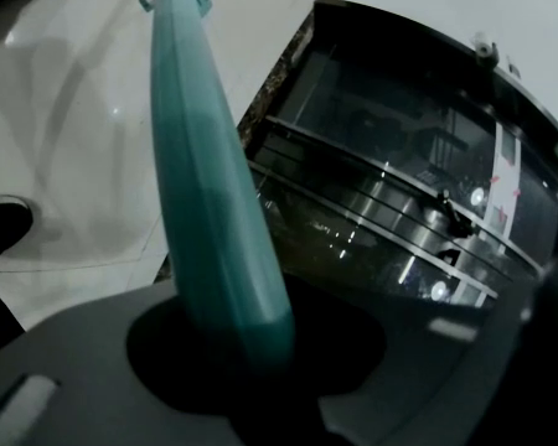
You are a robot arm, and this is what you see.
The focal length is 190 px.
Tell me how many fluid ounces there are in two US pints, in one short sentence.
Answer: There are 32 US fluid ounces in two US pints.
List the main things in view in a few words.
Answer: Teal rod-like object, dark glass-panelled unit, pale shiny floor, dark gripper
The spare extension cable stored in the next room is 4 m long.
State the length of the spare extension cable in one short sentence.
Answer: The spare extension cable is 4 m long.
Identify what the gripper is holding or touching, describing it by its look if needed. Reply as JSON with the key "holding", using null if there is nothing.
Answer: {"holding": "long teal rod-like object"}
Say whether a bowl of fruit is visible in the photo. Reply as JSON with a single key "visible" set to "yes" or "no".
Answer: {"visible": "no"}
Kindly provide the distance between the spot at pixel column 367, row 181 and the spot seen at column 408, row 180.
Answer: That's roughly 17.0 centimetres.
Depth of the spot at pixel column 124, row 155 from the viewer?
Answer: I'd say 33.0 centimetres.
